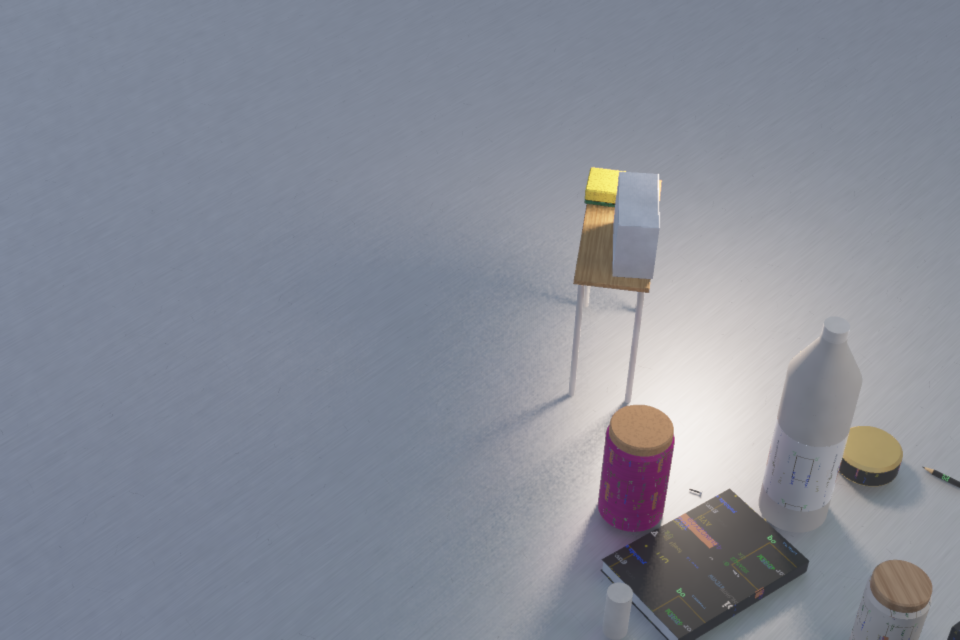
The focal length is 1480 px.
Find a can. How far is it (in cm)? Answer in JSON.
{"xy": [871, 456], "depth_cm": 192.9}
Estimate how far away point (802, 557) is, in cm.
181.5
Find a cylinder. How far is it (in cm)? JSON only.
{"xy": [617, 611], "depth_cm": 170.5}
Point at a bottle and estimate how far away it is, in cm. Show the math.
Position in the image: (811, 431)
Edges: (777, 416), (848, 431)
Apparent span = √((848 − 777)² + (431 − 416)²) = 73 px
True span ≈ 8.5 cm
Depth = focal length × true span / apparent span = 1480 × 8.5 / 73 = 172.3 cm
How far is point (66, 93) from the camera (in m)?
2.60
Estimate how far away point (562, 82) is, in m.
2.67
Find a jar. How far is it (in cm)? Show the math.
Position in the image: (636, 468)
Edges: (627, 530), (645, 405)
Apparent span = √((645 − 627)² + (530 − 405)²) = 126 px
True span ≈ 16.3 cm
Depth = focal length × true span / apparent span = 1480 × 16.3 / 126 = 191.5 cm
